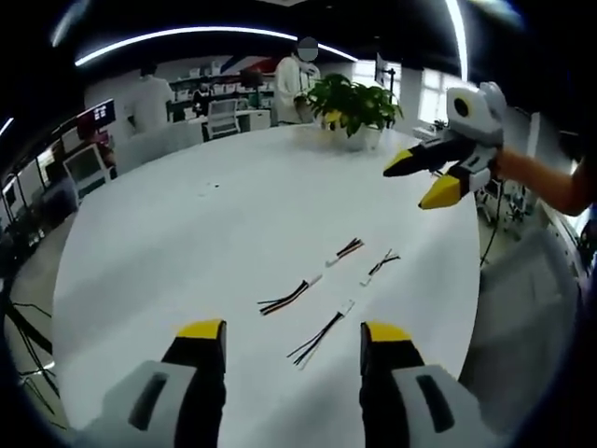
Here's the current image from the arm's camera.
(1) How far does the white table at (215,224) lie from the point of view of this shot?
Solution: 33.5 centimeters
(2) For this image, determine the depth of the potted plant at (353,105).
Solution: 59.4 centimeters
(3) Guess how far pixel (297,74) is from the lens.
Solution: 116.4 centimeters
